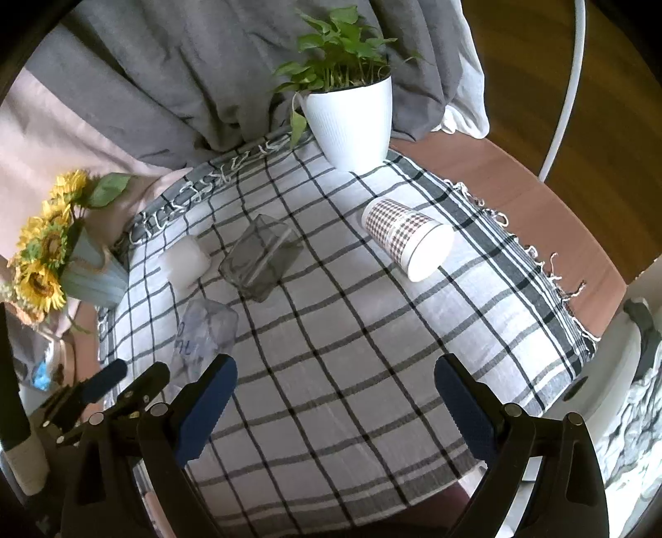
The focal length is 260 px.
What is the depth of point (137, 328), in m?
0.34
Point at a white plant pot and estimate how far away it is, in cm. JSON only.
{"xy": [350, 122], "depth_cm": 29.5}
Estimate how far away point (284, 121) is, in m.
0.43
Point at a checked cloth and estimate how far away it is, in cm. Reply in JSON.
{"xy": [336, 430], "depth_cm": 23.1}
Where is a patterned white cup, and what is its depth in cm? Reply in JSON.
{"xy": [417, 241], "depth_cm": 23.5}
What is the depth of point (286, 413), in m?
0.25
